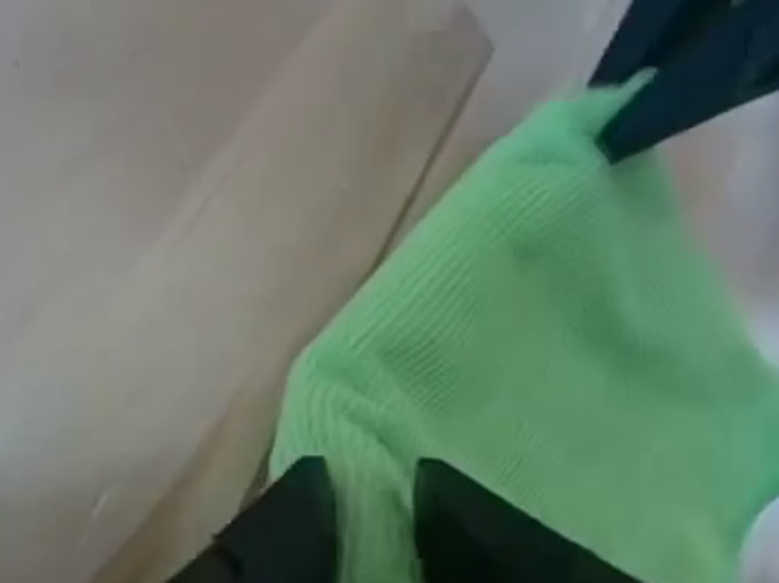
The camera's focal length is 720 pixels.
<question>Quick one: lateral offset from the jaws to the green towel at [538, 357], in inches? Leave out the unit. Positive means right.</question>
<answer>1.7</answer>
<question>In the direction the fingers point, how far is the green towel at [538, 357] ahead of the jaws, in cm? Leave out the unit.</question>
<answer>6.0</answer>
